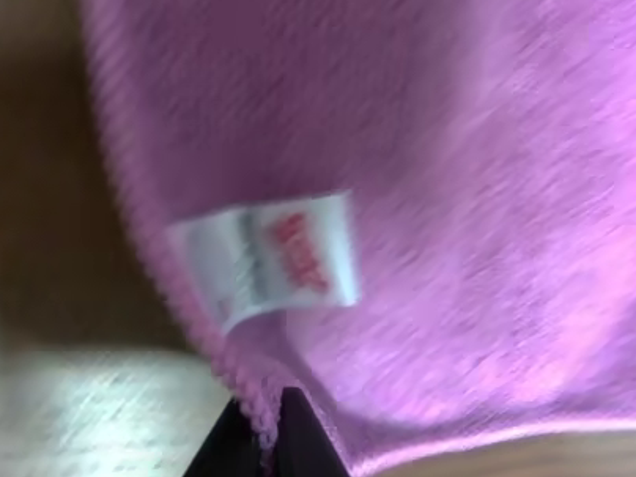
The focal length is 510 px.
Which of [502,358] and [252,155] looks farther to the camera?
[502,358]

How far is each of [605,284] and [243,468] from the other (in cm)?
11.3

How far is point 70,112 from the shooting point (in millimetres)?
80

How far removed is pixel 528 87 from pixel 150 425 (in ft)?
0.364

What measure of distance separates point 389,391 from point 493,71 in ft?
0.251

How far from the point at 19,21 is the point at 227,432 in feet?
0.226

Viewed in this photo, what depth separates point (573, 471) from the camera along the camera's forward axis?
16.1 cm

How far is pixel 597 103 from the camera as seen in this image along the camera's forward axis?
0.414ft

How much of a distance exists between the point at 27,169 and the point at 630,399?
0.163 m

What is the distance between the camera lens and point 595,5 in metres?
0.117

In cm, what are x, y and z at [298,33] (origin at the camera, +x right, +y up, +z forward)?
(-0.4, 4.0, 9.9)

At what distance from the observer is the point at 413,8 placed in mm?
104

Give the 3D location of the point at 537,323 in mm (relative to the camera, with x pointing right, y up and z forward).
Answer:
(54, -21, 134)

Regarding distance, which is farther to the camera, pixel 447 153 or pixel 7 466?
pixel 447 153

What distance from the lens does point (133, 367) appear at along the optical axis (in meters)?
0.097

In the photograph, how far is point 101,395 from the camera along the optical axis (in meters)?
0.096

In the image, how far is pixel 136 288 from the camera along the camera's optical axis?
0.095 m

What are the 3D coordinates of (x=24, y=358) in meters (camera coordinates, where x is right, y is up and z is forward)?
(-0.054, -0.022, 0.088)

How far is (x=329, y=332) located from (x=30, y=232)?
65mm

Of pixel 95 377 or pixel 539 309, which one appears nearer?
pixel 95 377

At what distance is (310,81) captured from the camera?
0.336 feet
